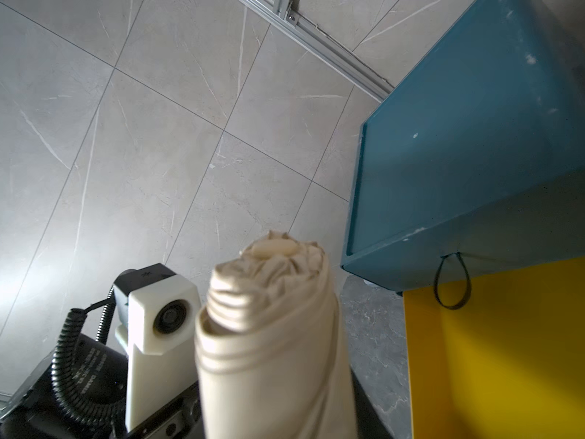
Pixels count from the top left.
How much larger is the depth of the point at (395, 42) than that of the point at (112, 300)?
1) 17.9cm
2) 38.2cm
2
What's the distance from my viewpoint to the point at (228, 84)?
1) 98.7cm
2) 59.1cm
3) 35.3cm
2
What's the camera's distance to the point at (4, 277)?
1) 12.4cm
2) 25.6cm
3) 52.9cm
3
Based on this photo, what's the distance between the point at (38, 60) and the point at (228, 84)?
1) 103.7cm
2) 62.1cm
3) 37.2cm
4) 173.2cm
3
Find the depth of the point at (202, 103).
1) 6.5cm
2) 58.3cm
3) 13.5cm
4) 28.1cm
2
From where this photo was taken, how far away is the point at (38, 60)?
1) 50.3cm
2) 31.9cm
1
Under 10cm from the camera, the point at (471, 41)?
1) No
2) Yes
1
